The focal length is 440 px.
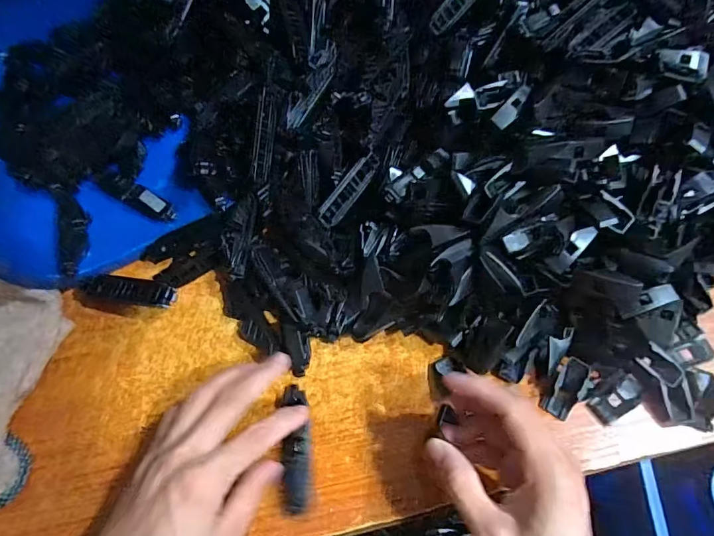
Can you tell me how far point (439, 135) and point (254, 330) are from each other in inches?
8.73

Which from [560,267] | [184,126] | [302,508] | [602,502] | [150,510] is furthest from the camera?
[602,502]

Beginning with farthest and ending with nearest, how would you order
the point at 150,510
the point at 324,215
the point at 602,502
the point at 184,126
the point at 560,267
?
the point at 602,502 → the point at 184,126 → the point at 324,215 → the point at 560,267 → the point at 150,510

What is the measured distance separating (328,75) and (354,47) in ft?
0.208

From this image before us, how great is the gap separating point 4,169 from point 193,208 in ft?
0.482

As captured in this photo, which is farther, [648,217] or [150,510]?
[648,217]

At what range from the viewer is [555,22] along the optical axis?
355 mm

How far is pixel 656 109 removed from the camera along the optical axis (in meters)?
0.338

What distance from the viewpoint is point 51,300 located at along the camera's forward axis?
1.074 ft

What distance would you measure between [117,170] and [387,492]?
0.340 meters

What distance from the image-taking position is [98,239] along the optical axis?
35.7cm

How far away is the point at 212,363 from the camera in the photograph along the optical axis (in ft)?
1.069

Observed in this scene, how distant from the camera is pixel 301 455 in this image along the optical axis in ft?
0.954

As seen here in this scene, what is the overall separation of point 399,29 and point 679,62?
235 mm

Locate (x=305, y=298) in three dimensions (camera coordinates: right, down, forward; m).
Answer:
(-0.037, 0.022, 0.316)

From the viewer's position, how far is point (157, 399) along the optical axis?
31.3 cm

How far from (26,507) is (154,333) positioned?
130 mm

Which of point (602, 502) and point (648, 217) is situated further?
point (602, 502)

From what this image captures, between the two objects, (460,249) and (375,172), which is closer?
(460,249)

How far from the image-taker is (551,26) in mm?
356

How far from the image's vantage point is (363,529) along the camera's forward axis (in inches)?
10.69

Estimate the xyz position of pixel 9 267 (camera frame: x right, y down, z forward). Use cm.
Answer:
(-25.5, -0.1, 32.0)

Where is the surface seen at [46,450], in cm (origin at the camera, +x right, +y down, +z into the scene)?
(-21.0, 12.3, 29.5)
